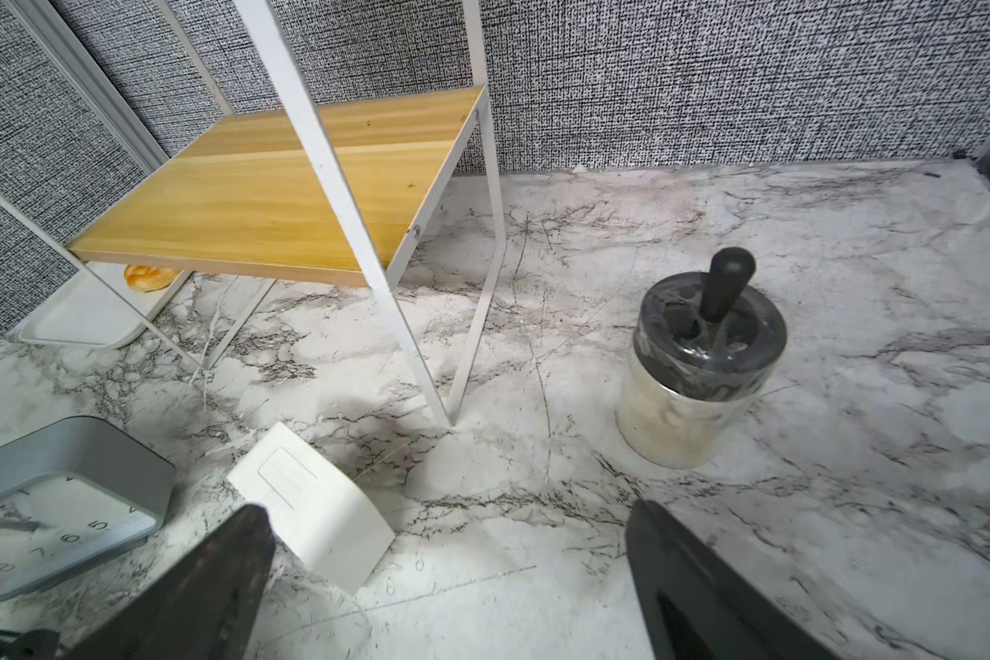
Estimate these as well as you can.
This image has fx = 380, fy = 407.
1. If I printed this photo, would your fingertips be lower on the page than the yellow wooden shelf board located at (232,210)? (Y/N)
Y.
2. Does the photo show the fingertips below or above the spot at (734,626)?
In the photo, the fingertips are above the spot at (734,626).
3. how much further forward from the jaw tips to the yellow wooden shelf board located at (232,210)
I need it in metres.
About 0.204 metres along the axis.
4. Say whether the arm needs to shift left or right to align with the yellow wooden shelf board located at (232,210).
Easy: left.
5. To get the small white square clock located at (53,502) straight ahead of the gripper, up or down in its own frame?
To aim directly at the small white square clock located at (53,502), the end effector must shift, in its own frame, down.
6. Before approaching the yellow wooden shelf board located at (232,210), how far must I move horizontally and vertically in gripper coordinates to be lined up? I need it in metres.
Go 0.155 metres to the left and 0.030 metres up.
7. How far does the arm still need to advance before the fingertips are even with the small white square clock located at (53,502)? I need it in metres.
0.115 metres.
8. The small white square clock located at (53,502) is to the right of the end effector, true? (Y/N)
N
